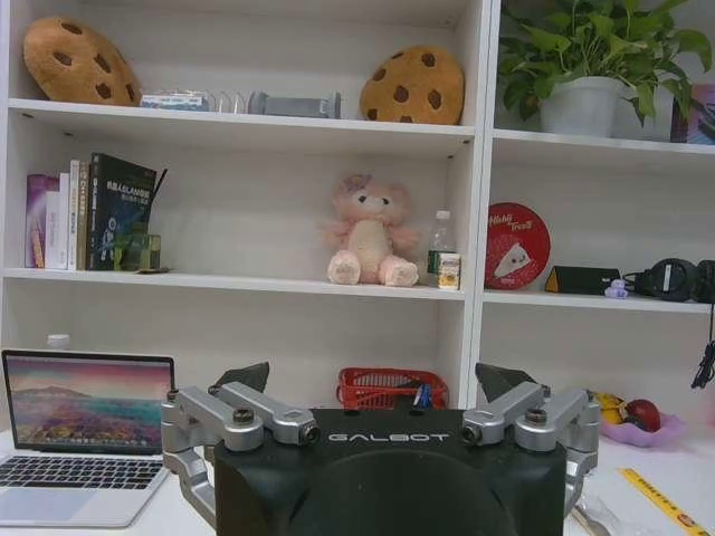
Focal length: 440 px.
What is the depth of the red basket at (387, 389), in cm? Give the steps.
True size ≈ 25.1 cm
Endpoints: (337, 389), (447, 389)
Apparent size = 447 - 337 = 110 px
Distance = focal length · true size / apparent size = 440 · 25.1 / 110 = 100.4 cm
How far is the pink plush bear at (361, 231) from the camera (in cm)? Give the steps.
True size ≈ 20.9 cm
Endpoints: (325, 231), (412, 231)
Apparent size = 412 - 325 = 87 px
Distance = focal length · true size / apparent size = 440 · 20.9 / 87 = 105.7 cm
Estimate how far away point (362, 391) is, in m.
0.976
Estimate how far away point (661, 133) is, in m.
1.139
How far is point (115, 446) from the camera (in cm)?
81.5
